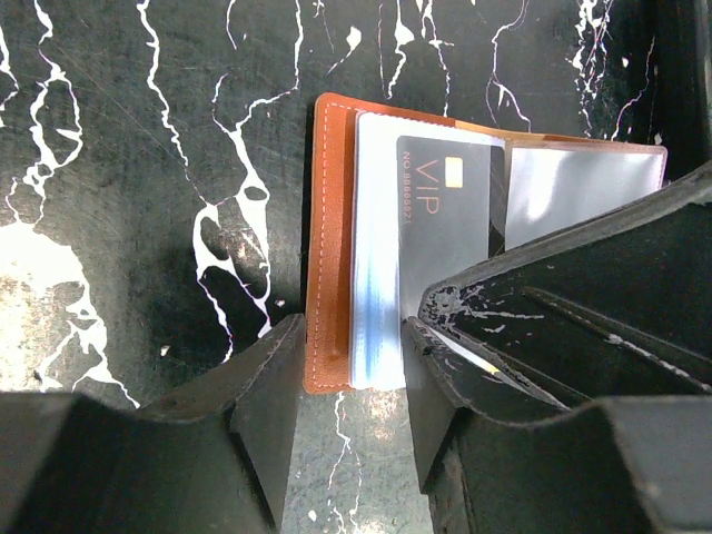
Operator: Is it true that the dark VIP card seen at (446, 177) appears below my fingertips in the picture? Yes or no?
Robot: no
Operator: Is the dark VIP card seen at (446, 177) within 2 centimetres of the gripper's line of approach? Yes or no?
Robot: no
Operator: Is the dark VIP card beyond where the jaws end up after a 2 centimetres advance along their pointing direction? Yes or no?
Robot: yes
